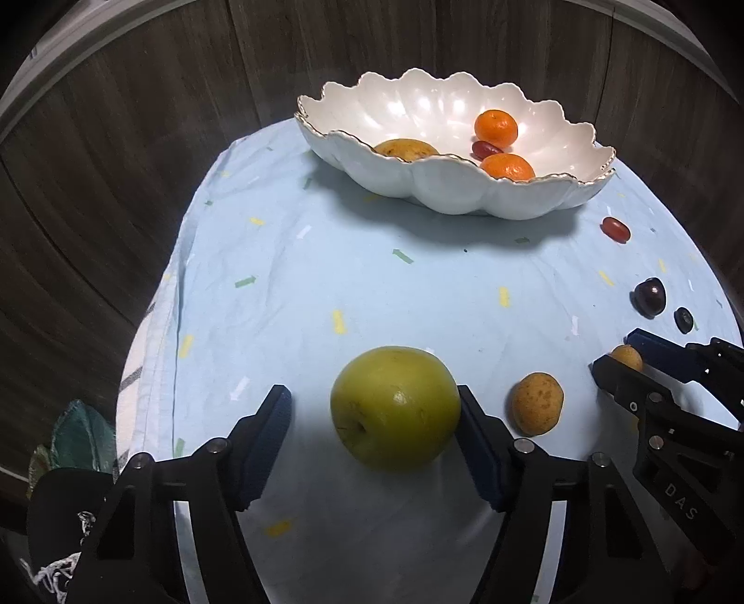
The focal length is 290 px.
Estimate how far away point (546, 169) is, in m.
0.211
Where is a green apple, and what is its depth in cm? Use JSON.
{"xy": [395, 407], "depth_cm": 8.4}
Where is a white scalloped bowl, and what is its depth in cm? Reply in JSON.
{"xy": [465, 191], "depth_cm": 13.3}
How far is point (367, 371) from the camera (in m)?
0.091
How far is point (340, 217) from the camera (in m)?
0.197
